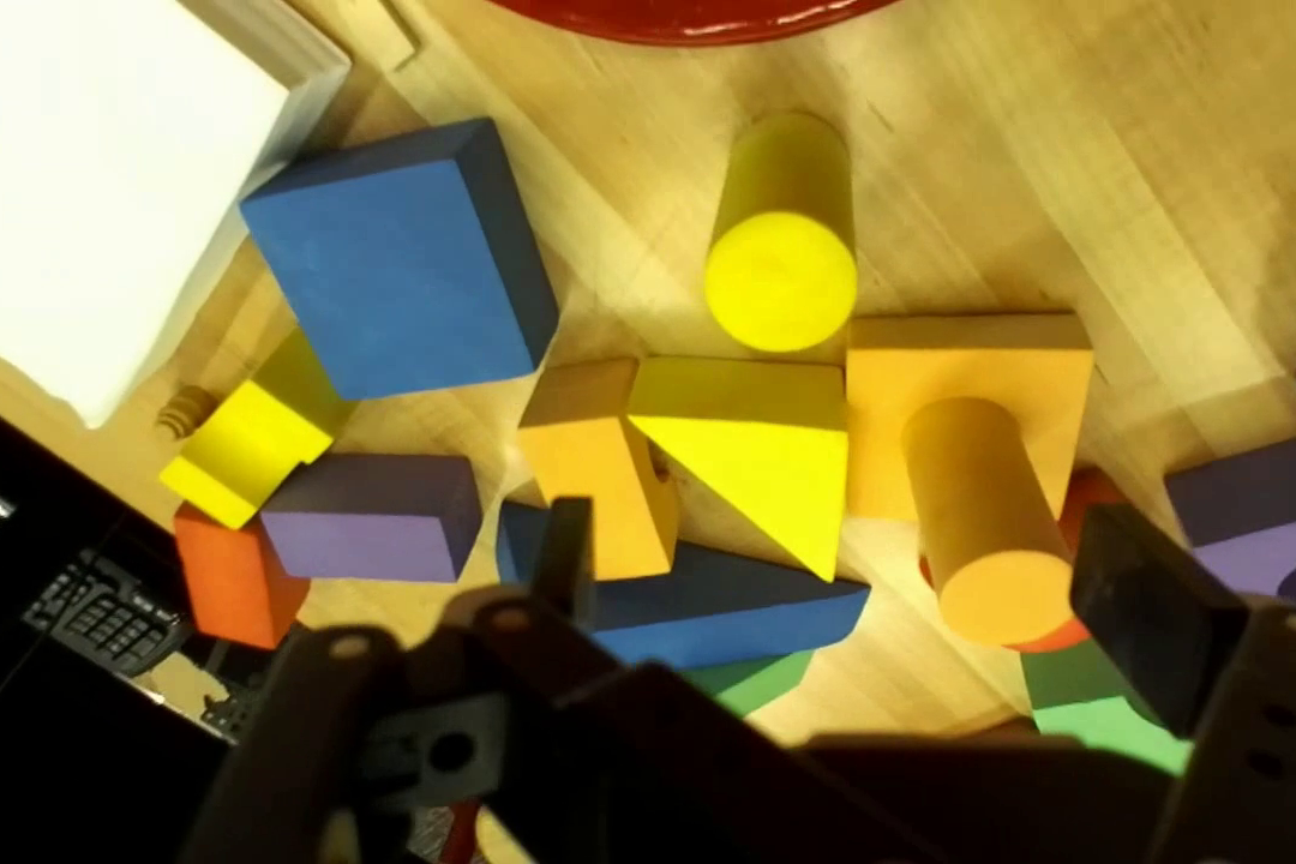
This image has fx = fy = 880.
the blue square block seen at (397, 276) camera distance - 0.274 metres.
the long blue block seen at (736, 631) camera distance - 0.365 metres.
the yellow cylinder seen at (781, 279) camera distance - 0.215 metres.
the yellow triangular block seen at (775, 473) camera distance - 0.300 metres.
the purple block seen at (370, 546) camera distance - 0.351 metres.
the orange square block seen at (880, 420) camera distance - 0.300 metres.
